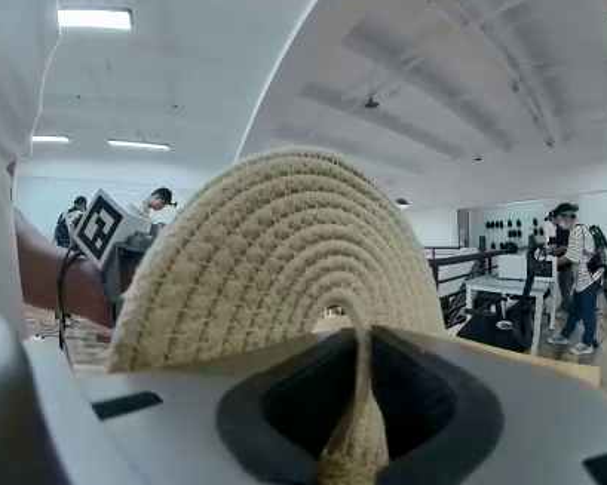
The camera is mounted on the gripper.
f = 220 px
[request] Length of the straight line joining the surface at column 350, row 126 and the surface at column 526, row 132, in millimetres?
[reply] 3948 mm.
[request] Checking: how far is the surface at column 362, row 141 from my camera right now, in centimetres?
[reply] 487.9 cm.
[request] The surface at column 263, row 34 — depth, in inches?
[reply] 83.3 in.
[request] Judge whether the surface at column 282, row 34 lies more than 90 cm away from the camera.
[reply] Yes.
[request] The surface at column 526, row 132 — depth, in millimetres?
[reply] 2907 mm.
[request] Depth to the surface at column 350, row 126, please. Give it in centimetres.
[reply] 425.7 cm.
